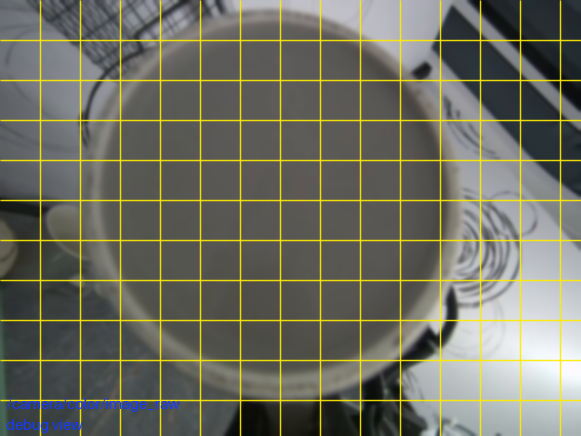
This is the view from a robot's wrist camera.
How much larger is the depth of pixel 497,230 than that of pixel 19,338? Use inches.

14.6 inches

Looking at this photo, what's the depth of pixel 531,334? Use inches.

24.0 inches

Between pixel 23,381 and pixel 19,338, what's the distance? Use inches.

1.9 inches

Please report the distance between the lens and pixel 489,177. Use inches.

27.3 inches

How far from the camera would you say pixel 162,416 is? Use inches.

15.8 inches

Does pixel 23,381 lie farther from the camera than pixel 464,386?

No

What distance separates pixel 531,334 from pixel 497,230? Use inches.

10.0 inches

